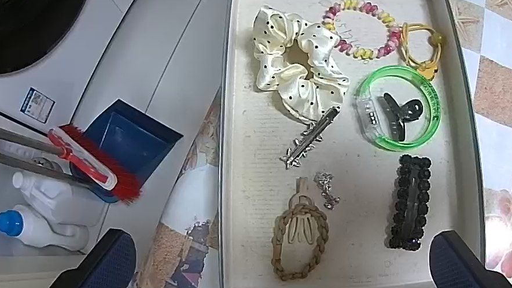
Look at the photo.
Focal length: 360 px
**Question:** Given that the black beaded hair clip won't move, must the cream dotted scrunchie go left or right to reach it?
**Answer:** right

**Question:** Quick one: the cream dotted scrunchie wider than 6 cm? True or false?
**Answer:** True.

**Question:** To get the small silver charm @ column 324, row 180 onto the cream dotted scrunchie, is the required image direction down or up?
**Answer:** up

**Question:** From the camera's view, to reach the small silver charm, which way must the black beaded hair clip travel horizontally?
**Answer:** left

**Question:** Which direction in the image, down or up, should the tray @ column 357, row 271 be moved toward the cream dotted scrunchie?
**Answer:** up

